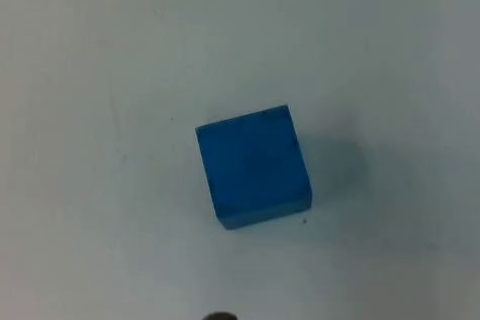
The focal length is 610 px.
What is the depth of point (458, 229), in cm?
33.8
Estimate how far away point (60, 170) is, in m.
0.359
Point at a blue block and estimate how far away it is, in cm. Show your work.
Pixel: (252, 157)
Opposite edges: (242, 115), (267, 218)
Span in pixels = √((267 − 242)² + (218 − 115)²) = 106 px
Physical span ≈ 5.5 cm
Distance = focal length × physical span ÷ span in pixels = 610 × 5.5 ÷ 106 = 31.7 cm
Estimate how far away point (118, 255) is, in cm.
34.7
